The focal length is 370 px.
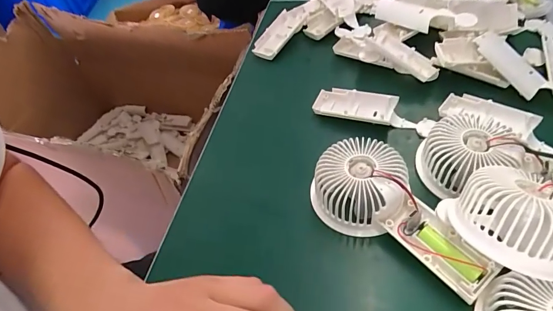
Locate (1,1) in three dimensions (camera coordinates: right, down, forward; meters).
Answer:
(-1.513, -0.851, 2.072)

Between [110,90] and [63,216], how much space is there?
87.6 cm

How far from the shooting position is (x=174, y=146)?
3.576 ft

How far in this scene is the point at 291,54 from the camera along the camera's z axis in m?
0.502

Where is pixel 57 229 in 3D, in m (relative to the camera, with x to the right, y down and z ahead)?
(-0.178, 0.060, 0.311)

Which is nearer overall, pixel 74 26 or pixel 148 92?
pixel 74 26

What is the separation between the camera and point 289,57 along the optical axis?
502 mm

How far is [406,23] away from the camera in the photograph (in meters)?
0.464

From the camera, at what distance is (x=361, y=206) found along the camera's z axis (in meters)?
0.314

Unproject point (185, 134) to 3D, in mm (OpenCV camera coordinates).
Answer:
(-275, -65, 1135)

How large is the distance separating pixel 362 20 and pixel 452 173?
285mm

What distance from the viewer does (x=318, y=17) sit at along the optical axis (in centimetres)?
52.7

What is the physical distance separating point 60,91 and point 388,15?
1.085 metres

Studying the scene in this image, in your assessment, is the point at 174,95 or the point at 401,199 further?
the point at 174,95

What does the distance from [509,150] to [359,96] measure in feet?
0.525

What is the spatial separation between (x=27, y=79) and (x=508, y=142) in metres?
1.275

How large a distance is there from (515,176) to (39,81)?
1.336m

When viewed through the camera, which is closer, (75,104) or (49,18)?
(49,18)

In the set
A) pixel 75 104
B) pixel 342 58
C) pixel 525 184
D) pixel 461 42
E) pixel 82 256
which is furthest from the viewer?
pixel 75 104

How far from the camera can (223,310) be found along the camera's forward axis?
21.0 centimetres

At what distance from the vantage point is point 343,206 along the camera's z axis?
0.315m

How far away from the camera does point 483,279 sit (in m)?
0.260

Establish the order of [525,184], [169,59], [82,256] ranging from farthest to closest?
1. [169,59]
2. [82,256]
3. [525,184]
